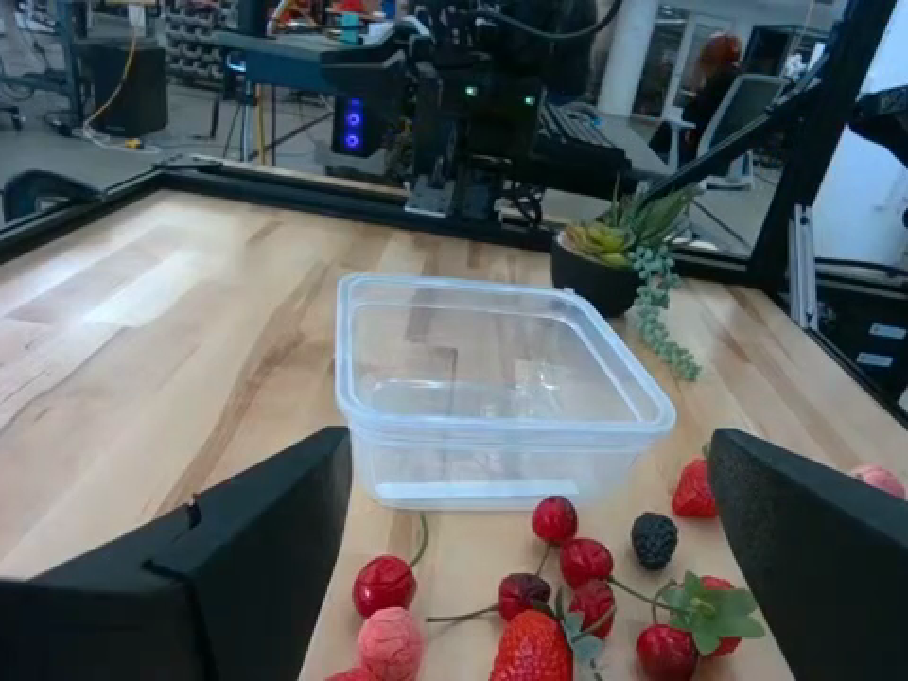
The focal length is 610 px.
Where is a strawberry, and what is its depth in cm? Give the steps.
Position in the image: (693, 502)
Opposite edges: (694, 462), (694, 515)
Apparent size = 515 - 462 = 53 px
Actual size ≈ 3.1 cm
Depth = focal length · actual size / apparent size = 610 · 3.1 / 53 = 35.7 cm
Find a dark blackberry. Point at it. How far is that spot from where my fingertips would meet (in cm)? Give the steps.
Where the fingertips would meet: at (534, 453), depth ≈ 11.0 cm
Dark blackberry: at (655, 532), depth ≈ 30.4 cm
Ahead = object depth - fingertip depth = 30.4 - 11.0 = 19.4 cm
Right of the fingertips ≈ 7.8 cm
Down from the fingertips ≈ 7.3 cm
Straight-line distance = √(ahead² + right² + down²) = √(19.4² + 7.8² + 7.3²) = 22.1 cm
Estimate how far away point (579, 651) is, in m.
0.240
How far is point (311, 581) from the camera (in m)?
0.087
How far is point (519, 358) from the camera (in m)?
0.463
